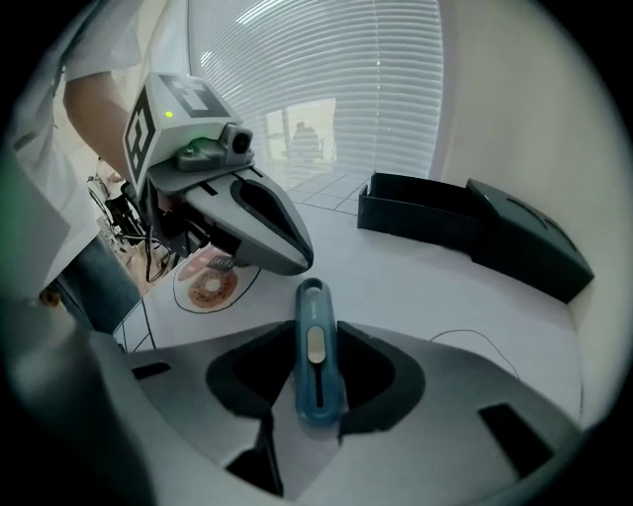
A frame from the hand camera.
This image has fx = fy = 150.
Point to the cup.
not visible

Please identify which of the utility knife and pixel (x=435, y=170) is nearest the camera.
utility knife

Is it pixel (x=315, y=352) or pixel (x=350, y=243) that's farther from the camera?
pixel (x=350, y=243)

